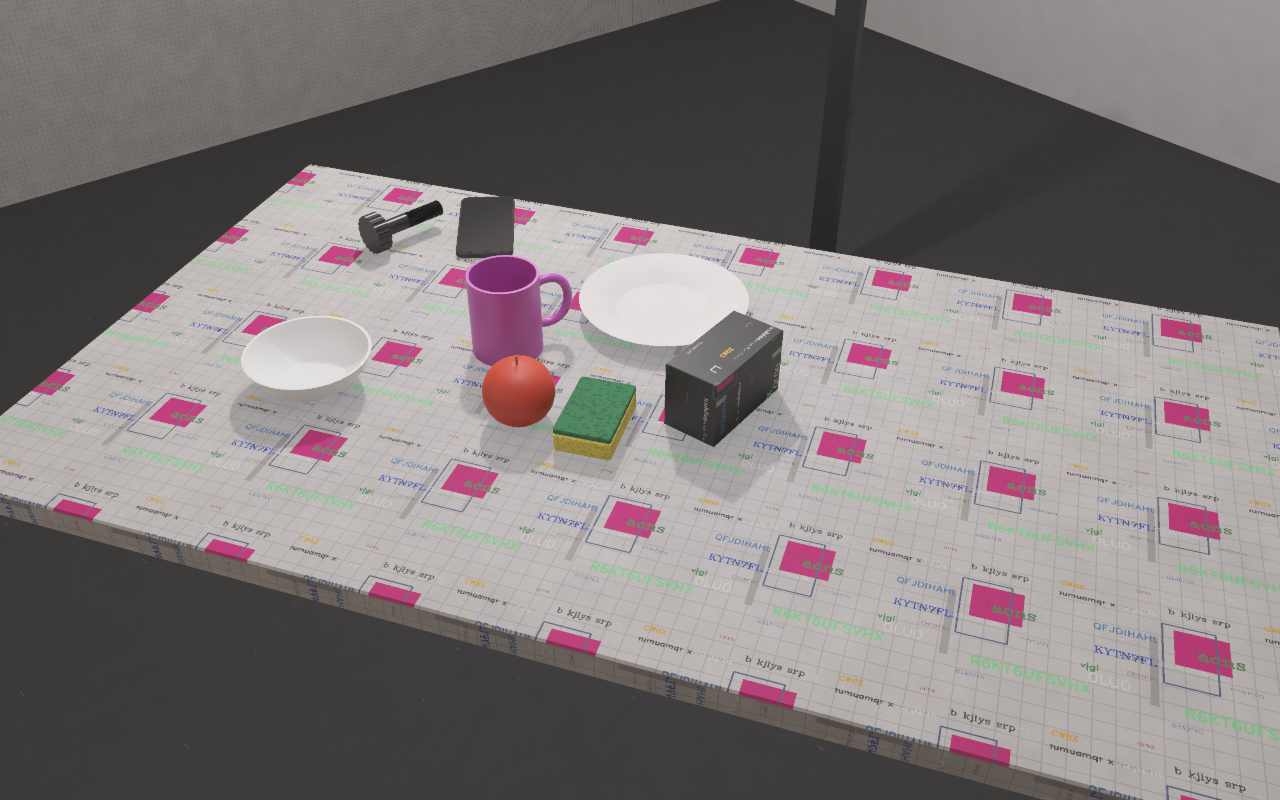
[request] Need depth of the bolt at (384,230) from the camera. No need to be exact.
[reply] 1.4 m
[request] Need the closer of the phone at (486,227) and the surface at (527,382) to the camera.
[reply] the surface at (527,382)
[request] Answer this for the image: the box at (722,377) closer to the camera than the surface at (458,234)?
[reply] yes
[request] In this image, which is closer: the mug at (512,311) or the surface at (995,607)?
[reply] the surface at (995,607)
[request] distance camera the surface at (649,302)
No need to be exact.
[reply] 1.3 m
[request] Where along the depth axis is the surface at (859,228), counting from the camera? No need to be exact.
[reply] 3.3 m
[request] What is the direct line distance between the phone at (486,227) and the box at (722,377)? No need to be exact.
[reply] 0.5 m
